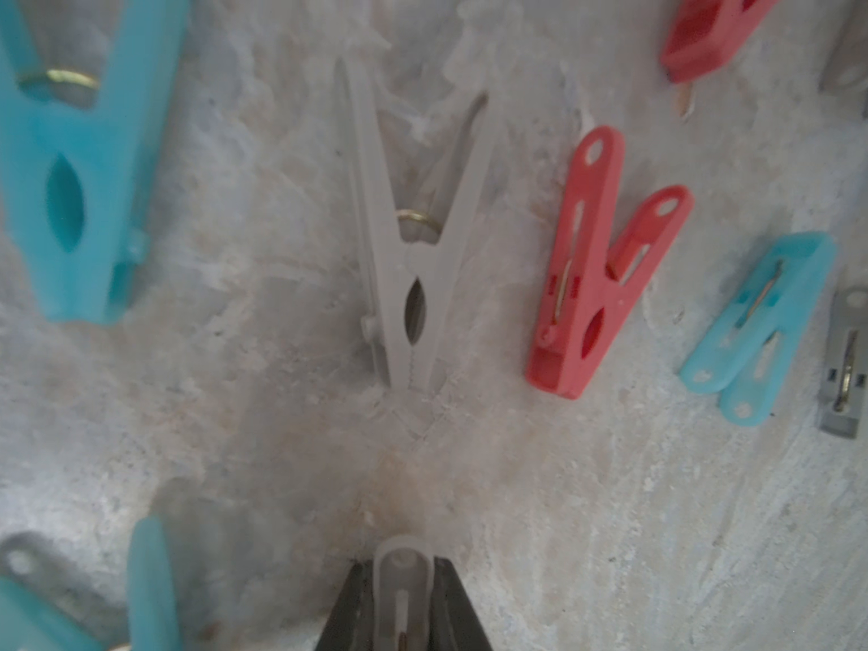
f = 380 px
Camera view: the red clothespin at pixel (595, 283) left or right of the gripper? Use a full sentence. Measured against the claw, the red clothespin at pixel (595, 283) lies right.
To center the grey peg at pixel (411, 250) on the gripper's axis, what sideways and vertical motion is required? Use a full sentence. The end effector points straight at the grey peg at pixel (411, 250) after shifting 0.001 m to the right and 0.073 m up.
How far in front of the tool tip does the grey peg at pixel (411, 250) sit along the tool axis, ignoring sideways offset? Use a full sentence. Ignoring sideways offset, the grey peg at pixel (411, 250) is ahead of the fingertips along the gripper's axis by 0.008 m.
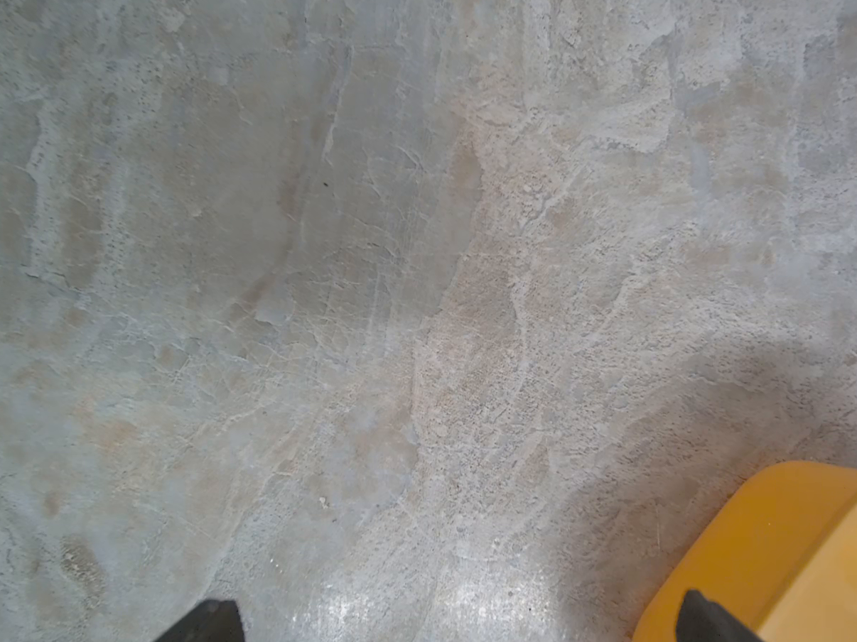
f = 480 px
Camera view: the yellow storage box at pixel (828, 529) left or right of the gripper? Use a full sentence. Measured against the claw, the yellow storage box at pixel (828, 529) lies right.
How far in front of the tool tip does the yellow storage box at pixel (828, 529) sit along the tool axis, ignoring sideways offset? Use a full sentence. Ignoring sideways offset, the yellow storage box at pixel (828, 529) is ahead of the fingertips along the gripper's axis by 0.056 m.
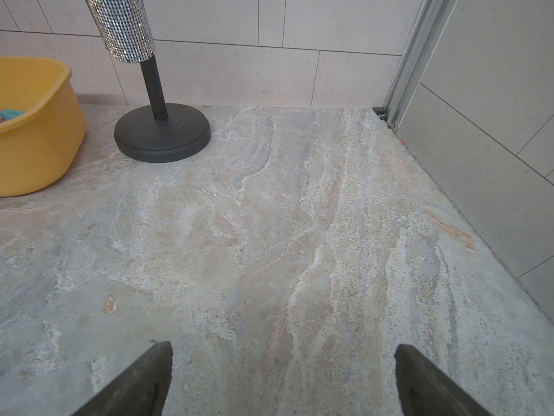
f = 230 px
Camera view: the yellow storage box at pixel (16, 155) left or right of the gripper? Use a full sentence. Measured against the claw, the yellow storage box at pixel (16, 155) lies left.
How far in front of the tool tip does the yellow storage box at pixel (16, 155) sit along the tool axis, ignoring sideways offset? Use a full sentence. Ignoring sideways offset, the yellow storage box at pixel (16, 155) is ahead of the fingertips along the gripper's axis by 0.136 m.
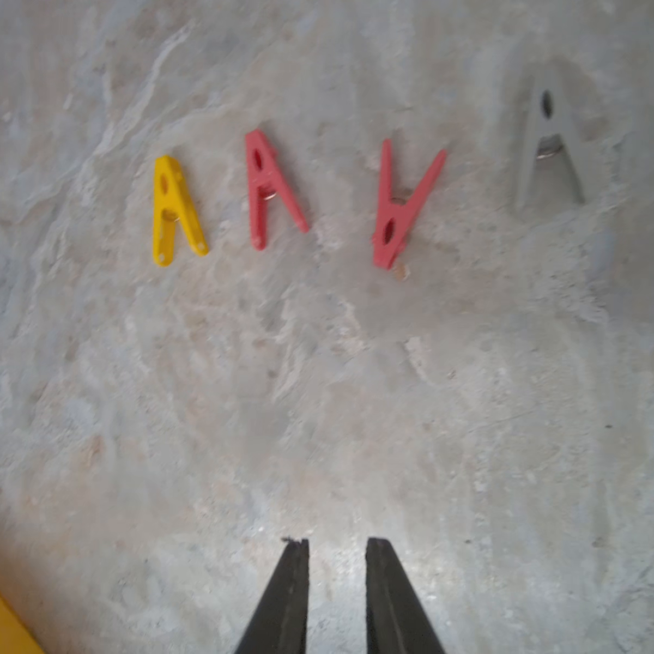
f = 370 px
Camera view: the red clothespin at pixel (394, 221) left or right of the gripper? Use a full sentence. Measured against the claw, the red clothespin at pixel (394, 221) lies right.
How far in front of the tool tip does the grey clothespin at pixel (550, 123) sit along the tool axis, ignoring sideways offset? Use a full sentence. Ignoring sideways offset, the grey clothespin at pixel (550, 123) is ahead of the fingertips along the gripper's axis by 0.116 m.
